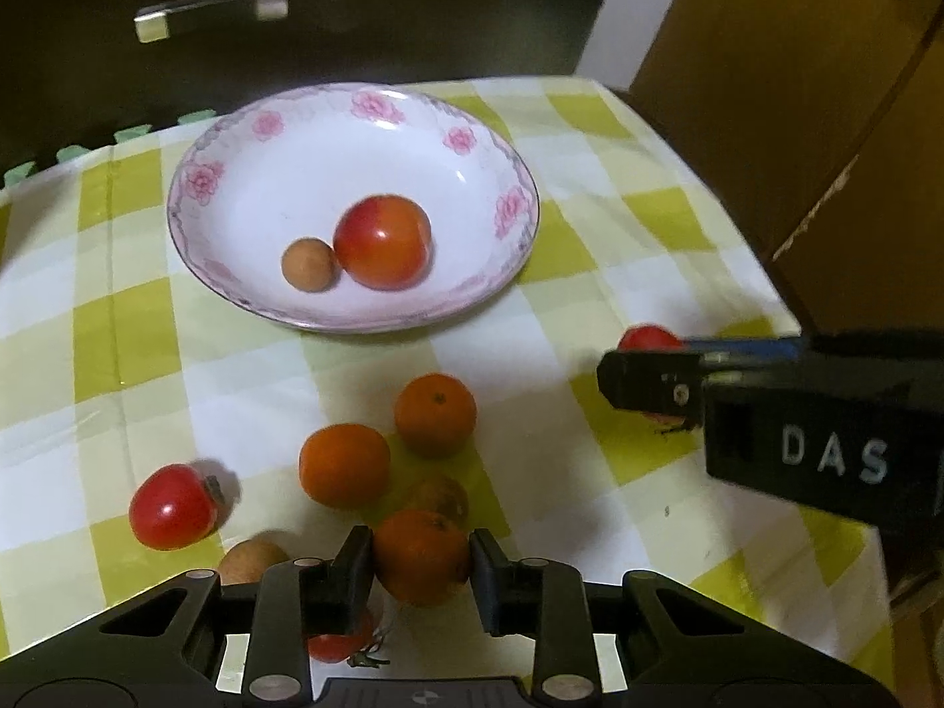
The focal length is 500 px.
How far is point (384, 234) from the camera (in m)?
0.198
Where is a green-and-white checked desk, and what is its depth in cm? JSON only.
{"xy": [94, 350], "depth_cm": 19.8}
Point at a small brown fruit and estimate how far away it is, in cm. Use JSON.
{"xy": [250, 557], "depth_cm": 15.9}
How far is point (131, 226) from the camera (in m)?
0.227
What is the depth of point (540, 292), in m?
0.251
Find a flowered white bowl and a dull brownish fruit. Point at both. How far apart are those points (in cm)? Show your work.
Flowered white bowl: at (479, 177), depth ≈ 25.5 cm
Dull brownish fruit: at (441, 497), depth ≈ 18.1 cm
Difference across the image ≈ 16.9 cm
Depth difference = 25.5 − 18.1 = 7.4 cm
Total distance = √(difference across the image² + depth difference²) = √(16.9² + 7.4²) = 18.4 cm
